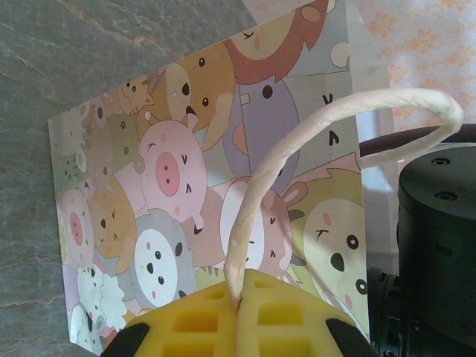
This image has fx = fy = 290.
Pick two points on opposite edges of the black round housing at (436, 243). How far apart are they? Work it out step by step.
Physical size ~ 7.4 cm
Opposite edges: (436, 152), (436, 329)
Size in pixels = 329 - 152 = 177 px
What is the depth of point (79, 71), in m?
0.300
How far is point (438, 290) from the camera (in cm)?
11.0
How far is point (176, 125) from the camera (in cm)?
16.1
